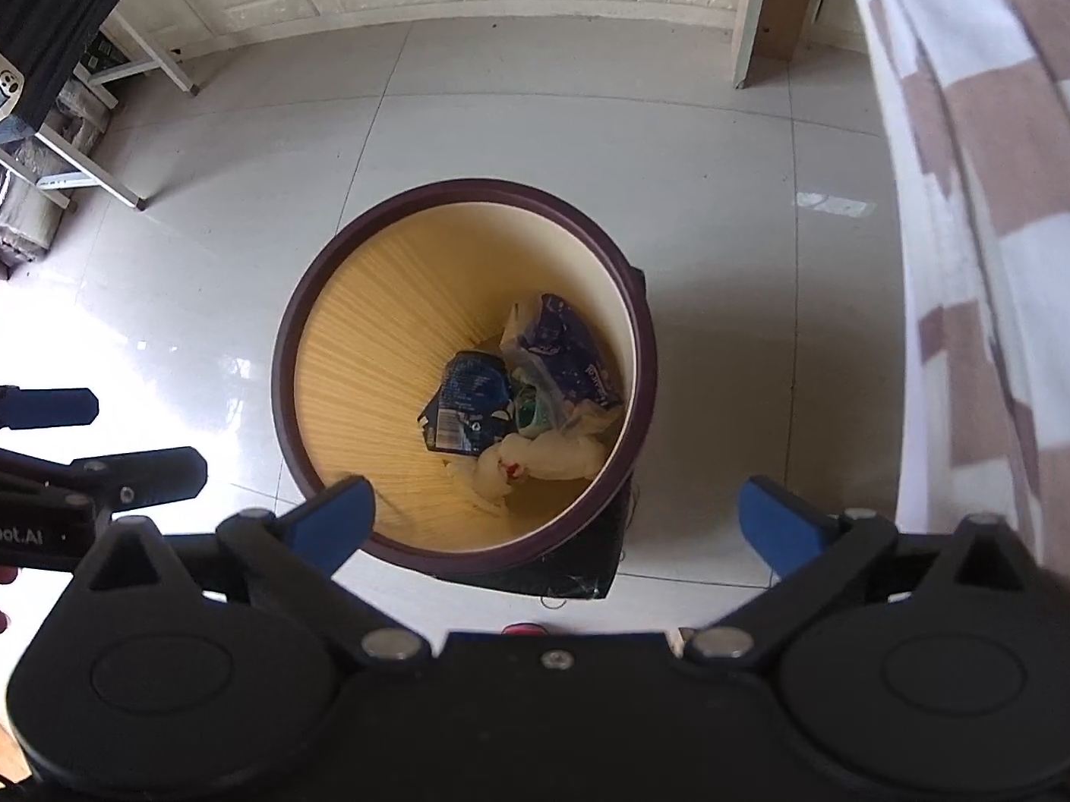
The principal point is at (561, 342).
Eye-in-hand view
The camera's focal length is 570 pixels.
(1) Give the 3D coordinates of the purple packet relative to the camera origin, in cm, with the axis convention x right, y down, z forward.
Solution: (0.4, 1.1, 49.0)
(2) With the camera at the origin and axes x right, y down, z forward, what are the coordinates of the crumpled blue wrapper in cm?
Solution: (-8.9, 5.5, 53.2)
